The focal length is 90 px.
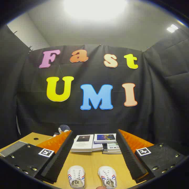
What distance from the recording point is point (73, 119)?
2.932 ft

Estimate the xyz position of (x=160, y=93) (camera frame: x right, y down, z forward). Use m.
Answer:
(0.719, -0.021, 0.745)

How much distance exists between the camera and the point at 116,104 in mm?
944

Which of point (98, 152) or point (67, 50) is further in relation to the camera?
point (67, 50)

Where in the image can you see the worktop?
(92, 162)

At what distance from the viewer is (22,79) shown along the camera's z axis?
0.916 m

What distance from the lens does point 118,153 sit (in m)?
0.467

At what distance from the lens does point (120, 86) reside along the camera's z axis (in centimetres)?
98.1

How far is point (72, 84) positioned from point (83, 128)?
59.0 cm

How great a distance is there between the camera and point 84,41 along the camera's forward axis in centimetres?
199.2

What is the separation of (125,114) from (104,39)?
7.337ft

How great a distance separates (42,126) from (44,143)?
102.8 centimetres

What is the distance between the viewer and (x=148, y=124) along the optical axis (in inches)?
32.33

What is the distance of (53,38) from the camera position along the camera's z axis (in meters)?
1.984

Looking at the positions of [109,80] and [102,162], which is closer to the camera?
[102,162]

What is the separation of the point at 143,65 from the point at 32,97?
5.189 feet

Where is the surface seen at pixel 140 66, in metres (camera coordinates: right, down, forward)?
(0.643, -0.457, 1.030)

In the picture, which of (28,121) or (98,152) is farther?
(28,121)
